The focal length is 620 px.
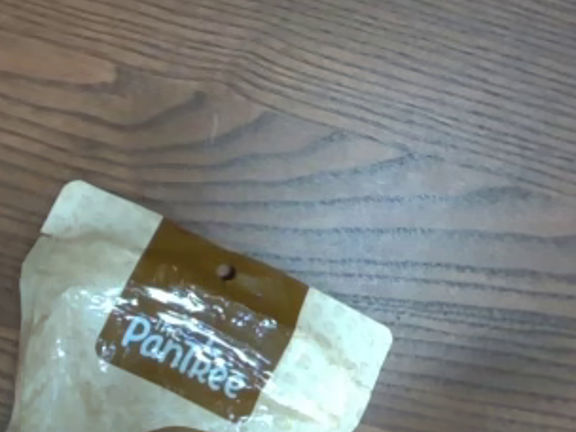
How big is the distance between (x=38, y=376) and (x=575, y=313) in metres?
0.23

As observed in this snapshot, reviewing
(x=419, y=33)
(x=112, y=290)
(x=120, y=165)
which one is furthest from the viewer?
(x=419, y=33)

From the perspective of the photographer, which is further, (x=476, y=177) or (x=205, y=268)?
(x=476, y=177)

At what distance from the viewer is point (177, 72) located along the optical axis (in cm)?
26.7

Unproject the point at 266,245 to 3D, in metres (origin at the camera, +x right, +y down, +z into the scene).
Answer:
(-0.010, 0.013, 0.268)

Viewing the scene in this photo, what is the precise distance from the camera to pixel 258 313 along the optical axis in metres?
0.25

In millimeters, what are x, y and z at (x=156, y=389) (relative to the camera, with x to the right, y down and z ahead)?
(-53, 70, 239)

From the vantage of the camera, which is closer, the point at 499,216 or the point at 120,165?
the point at 120,165

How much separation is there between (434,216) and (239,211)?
8.5 cm

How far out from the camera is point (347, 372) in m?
0.26

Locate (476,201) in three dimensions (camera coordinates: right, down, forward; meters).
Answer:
(0.081, -0.006, 0.281)

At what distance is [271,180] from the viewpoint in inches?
10.64

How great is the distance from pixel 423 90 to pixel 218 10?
0.10m

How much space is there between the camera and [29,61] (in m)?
0.26

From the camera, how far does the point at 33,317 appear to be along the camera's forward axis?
23.6 cm

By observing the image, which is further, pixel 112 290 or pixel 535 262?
pixel 535 262

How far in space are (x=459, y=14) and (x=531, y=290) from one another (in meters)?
0.12

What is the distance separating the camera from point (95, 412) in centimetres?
22.8

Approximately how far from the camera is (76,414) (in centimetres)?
22.4

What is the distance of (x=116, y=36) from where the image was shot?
0.27 meters

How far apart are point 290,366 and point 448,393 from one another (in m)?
0.07

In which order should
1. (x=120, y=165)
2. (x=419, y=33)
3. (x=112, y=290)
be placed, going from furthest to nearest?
(x=419, y=33)
(x=120, y=165)
(x=112, y=290)

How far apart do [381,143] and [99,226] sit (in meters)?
0.13
